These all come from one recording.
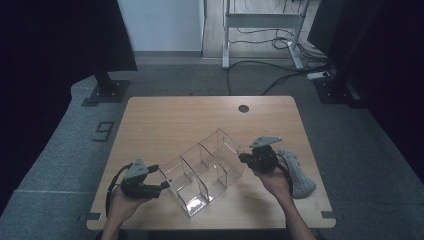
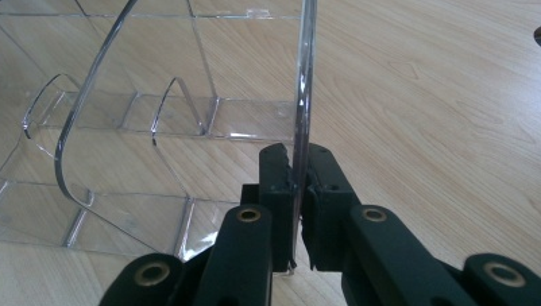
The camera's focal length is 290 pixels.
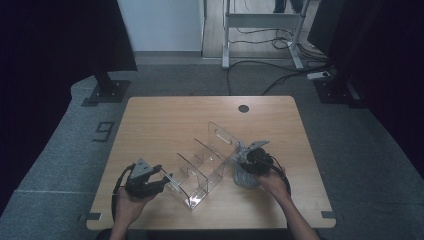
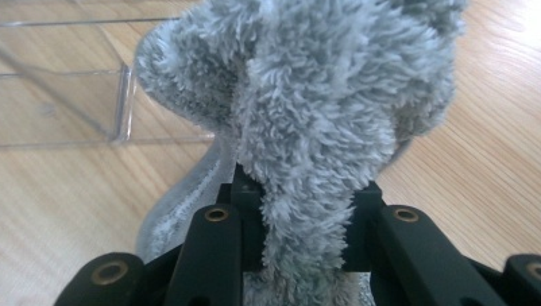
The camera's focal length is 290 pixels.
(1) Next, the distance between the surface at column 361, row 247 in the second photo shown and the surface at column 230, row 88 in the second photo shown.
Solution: ~23.0 centimetres
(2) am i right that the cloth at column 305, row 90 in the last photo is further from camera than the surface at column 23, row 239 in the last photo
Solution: no
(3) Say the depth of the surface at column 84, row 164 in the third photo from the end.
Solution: ~23.9 centimetres
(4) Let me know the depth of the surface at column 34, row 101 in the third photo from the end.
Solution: ~27.2 centimetres
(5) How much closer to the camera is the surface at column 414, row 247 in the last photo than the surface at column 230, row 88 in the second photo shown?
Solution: 21.2 centimetres
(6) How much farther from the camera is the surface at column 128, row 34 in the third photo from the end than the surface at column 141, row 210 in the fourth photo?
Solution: 19.0 centimetres
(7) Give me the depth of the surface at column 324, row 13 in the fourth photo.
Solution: ~6.4 centimetres
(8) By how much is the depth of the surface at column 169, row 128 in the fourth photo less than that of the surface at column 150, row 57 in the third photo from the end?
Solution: 15.4 centimetres
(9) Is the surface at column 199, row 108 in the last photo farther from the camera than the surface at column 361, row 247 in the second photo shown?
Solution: yes
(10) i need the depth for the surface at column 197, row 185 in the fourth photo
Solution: ~12.2 centimetres
